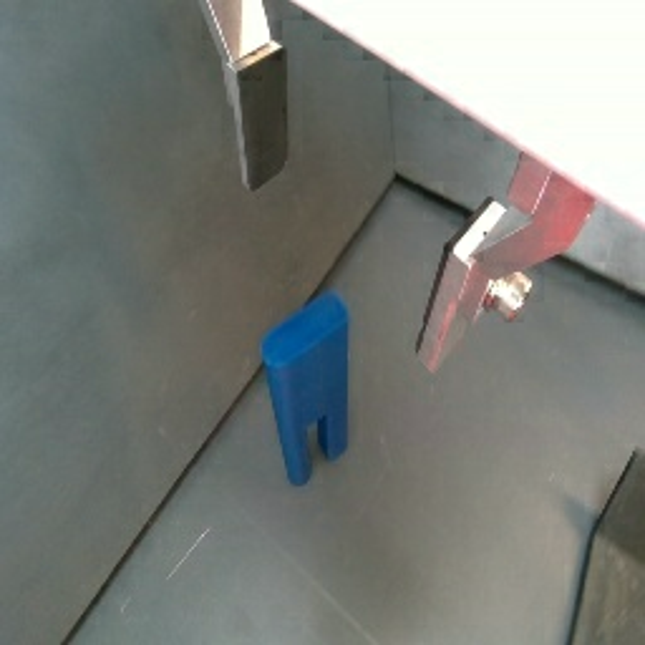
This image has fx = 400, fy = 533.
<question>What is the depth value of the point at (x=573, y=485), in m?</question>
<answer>The camera is 0.232 metres from the point at (x=573, y=485).</answer>
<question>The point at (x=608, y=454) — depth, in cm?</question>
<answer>23.9 centimetres or so.</answer>
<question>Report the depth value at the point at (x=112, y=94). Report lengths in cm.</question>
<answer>22.5 centimetres, roughly.</answer>
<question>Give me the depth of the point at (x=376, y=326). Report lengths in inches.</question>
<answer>The point at (x=376, y=326) sits about 11.6 inches away.</answer>
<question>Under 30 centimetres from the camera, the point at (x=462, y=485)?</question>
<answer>yes</answer>
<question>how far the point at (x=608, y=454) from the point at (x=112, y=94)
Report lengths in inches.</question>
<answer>Close to 13.3 inches.</answer>
